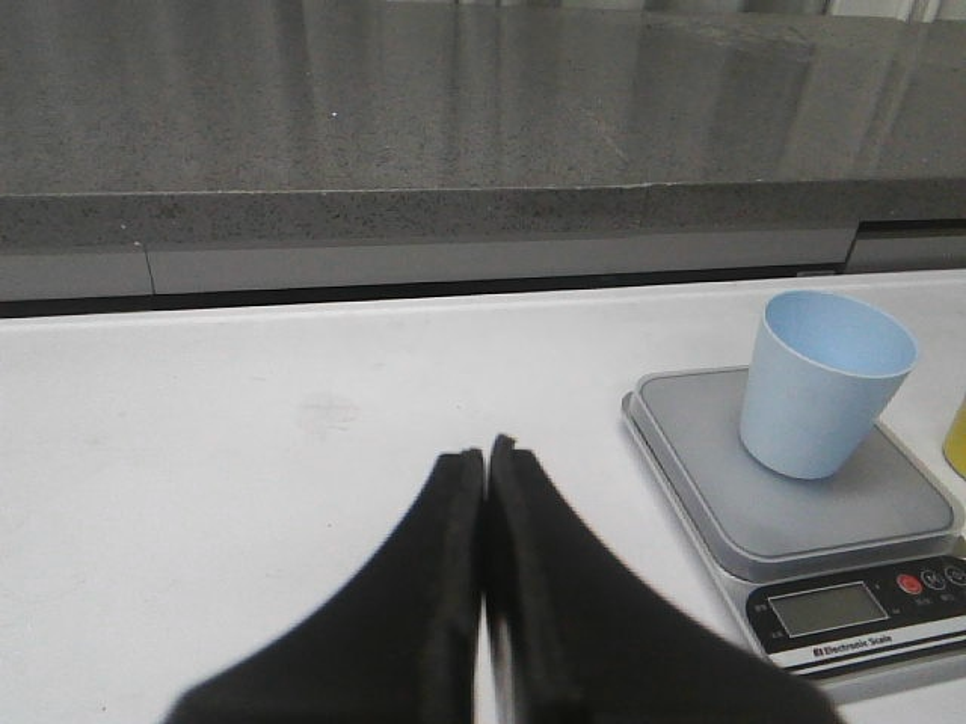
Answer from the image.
If this image were split down the middle into two tiles, which tile would lack the cup, right or left?
=> left
To centre the cup in the shot, which way should the camera pan, left or right?
=> right
